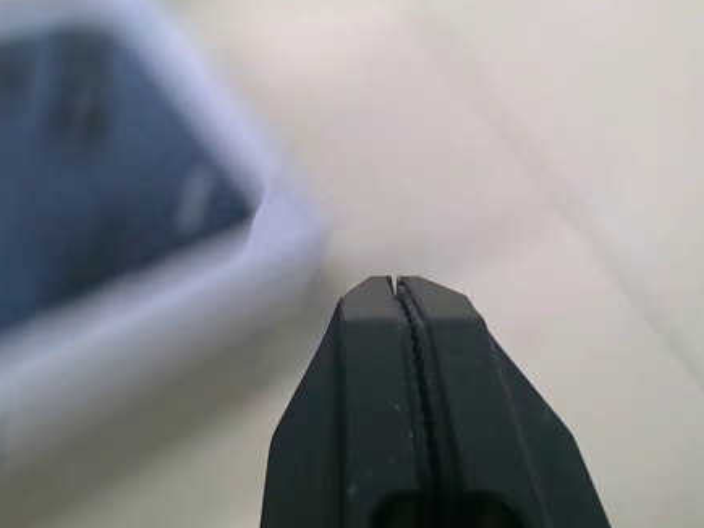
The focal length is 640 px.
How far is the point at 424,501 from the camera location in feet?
0.193

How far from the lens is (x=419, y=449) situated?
63 mm

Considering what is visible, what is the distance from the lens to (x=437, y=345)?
0.072m

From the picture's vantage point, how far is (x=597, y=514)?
0.060m

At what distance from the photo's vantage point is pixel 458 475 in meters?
0.059

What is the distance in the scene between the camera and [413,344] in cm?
7.5

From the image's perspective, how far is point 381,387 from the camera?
6.7 cm

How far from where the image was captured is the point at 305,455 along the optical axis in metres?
0.063

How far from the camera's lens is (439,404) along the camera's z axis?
6.6cm
